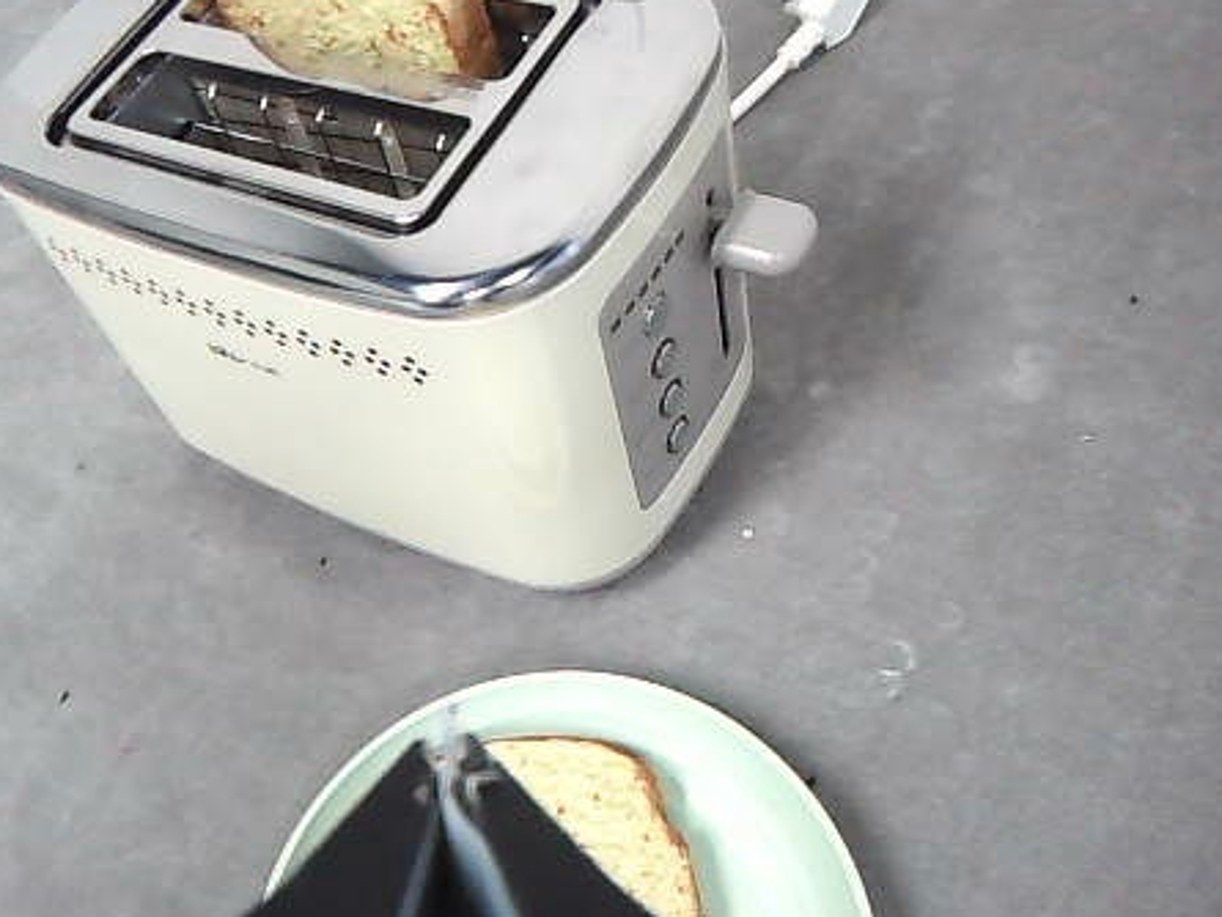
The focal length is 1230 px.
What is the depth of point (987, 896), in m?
0.394
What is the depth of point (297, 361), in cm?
41.0
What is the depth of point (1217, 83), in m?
0.544
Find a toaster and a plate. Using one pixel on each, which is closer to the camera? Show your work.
Toaster: at (446, 308), depth ≈ 34.9 cm
Plate: at (784, 893), depth ≈ 40.0 cm
Depths: 34.9 < 40.0
Closer to the camera: toaster
